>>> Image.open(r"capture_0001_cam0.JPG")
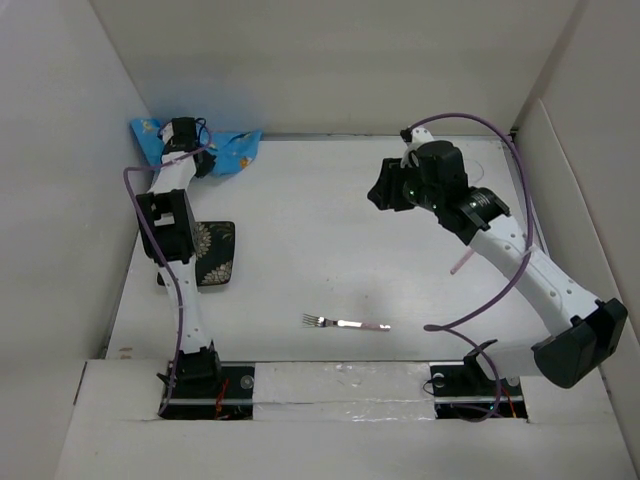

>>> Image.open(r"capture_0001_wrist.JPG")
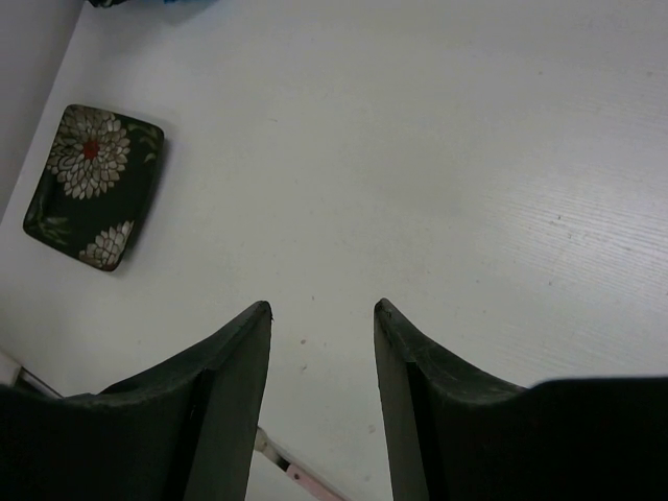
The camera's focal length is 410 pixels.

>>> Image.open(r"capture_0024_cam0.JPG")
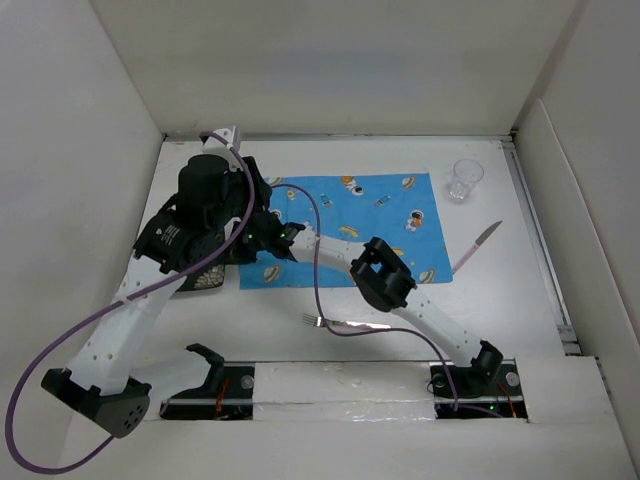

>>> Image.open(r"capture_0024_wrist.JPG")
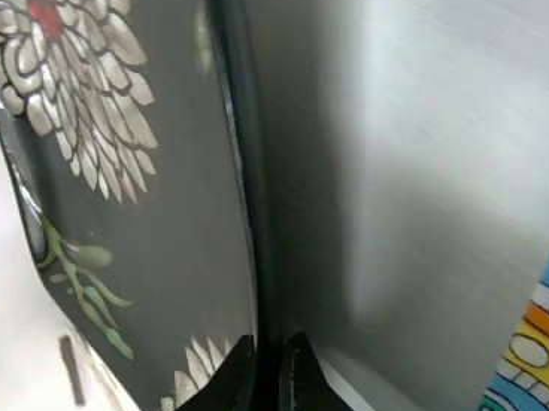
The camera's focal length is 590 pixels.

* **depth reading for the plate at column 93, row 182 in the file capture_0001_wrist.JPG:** 54 cm
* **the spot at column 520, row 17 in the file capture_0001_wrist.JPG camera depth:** 39 cm
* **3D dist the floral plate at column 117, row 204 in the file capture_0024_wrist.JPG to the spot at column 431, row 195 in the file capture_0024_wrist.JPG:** 12 cm
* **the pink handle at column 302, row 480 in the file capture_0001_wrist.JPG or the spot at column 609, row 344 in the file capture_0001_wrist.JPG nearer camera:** the spot at column 609, row 344 in the file capture_0001_wrist.JPG
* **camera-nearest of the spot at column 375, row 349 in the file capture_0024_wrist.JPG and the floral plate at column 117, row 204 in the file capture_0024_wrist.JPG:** the spot at column 375, row 349 in the file capture_0024_wrist.JPG
